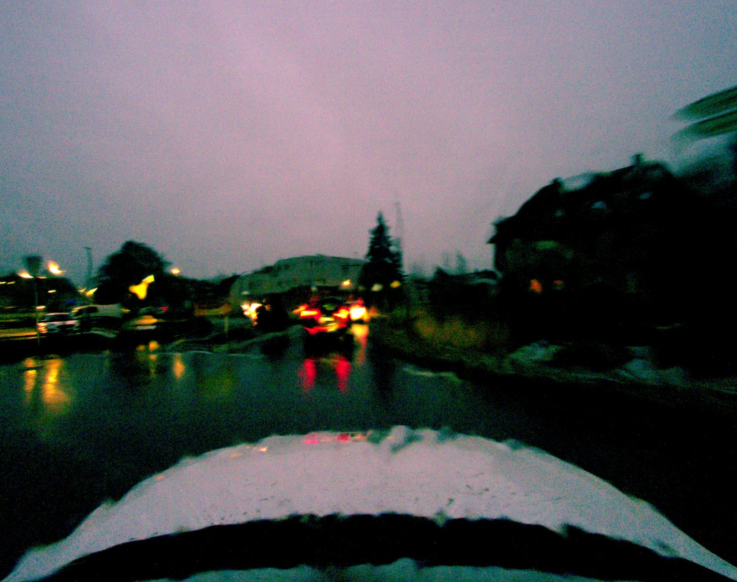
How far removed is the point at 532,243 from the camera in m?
8.67

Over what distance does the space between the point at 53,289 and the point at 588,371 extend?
5149 cm

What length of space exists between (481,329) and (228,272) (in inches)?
1629

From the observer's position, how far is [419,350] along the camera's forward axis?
9.60 meters

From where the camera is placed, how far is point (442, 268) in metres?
26.1

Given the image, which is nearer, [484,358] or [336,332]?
[484,358]

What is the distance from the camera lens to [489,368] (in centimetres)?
691

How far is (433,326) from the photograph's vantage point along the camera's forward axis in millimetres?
12267

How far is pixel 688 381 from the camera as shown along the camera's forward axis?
17.4 feet

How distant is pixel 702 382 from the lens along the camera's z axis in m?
5.21

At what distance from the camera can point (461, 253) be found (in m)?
22.4

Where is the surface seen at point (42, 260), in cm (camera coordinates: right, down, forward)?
(-1356, -126, 1482)

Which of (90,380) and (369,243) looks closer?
(90,380)

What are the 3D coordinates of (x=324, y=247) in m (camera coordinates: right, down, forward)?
(-5.11, -5.00, 41.96)

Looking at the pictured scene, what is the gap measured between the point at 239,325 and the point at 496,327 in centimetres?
1043

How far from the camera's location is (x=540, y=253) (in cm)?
961

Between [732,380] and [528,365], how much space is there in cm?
278

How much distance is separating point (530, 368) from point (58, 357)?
1791 cm

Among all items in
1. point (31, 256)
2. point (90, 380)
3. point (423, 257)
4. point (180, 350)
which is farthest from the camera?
point (423, 257)

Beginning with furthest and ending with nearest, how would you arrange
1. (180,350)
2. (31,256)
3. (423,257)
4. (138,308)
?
1. (138,308)
2. (423,257)
3. (31,256)
4. (180,350)

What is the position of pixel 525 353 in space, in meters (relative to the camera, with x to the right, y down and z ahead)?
(3.49, 1.38, 8.09)

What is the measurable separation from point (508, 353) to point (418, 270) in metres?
20.2
